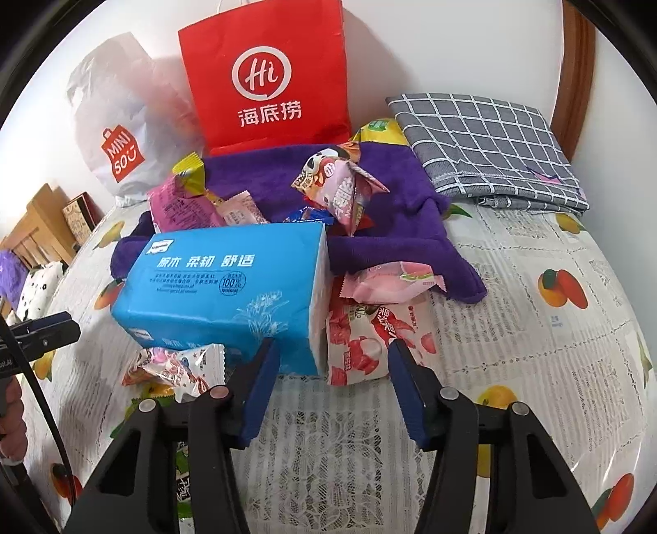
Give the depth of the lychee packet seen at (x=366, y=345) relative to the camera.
144 mm
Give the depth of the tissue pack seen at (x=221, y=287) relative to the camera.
132 mm
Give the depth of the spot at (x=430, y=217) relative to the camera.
207 mm
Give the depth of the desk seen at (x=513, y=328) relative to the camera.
163 mm
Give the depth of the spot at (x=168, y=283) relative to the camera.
137 mm
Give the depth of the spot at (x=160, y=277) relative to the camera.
141 mm
